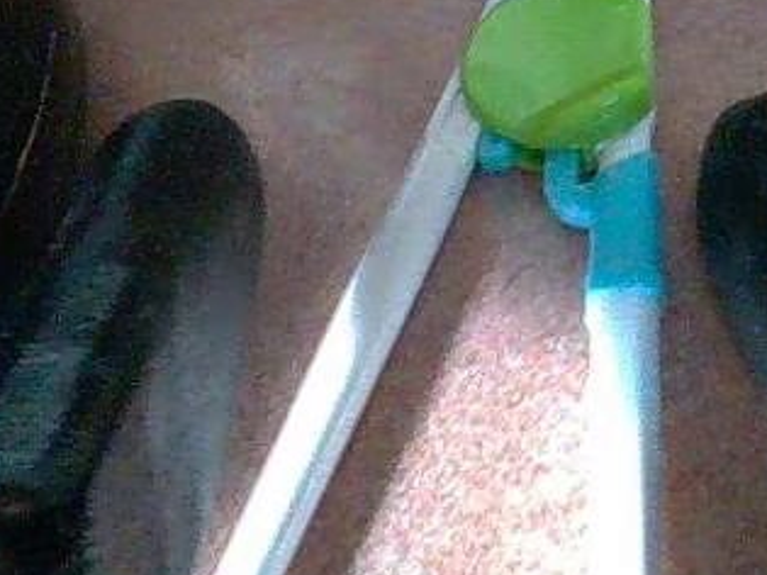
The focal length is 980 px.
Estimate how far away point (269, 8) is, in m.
0.132
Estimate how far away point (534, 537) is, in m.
0.092
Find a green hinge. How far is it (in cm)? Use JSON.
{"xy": [558, 64], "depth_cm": 10.7}
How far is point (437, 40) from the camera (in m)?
0.126
